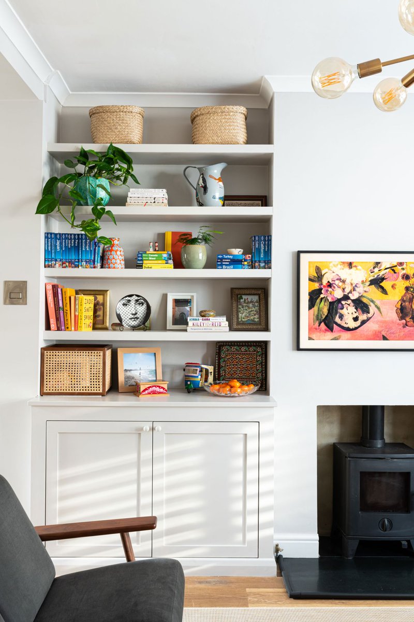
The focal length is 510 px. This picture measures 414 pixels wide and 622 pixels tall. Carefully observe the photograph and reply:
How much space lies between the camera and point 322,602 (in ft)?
8.19

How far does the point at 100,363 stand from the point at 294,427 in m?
1.17

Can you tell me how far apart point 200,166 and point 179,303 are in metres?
0.88

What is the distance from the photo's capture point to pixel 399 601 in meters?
2.50

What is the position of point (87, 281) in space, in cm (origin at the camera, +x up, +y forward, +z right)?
(18, 318, -74)

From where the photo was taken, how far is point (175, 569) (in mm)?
1887

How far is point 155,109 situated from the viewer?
3158 mm

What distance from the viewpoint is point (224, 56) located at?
2619 millimetres

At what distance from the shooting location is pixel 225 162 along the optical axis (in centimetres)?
313

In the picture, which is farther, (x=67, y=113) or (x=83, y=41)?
(x=67, y=113)

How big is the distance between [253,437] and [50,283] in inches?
56.2

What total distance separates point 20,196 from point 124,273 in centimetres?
71

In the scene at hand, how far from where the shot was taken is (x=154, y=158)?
3035 millimetres

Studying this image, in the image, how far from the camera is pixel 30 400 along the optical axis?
2760mm

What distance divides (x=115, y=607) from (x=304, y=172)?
91.9 inches

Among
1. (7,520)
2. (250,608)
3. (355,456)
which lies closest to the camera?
(7,520)

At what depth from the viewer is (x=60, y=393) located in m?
2.84

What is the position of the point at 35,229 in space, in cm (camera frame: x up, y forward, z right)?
(45, 284, -94)

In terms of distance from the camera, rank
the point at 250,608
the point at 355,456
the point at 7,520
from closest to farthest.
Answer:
the point at 7,520, the point at 250,608, the point at 355,456

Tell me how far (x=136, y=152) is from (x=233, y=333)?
1.16 metres

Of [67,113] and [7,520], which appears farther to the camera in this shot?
[67,113]

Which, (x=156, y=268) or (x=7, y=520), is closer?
(x=7, y=520)

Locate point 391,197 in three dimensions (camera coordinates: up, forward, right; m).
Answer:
(0.66, 2.96, 1.06)
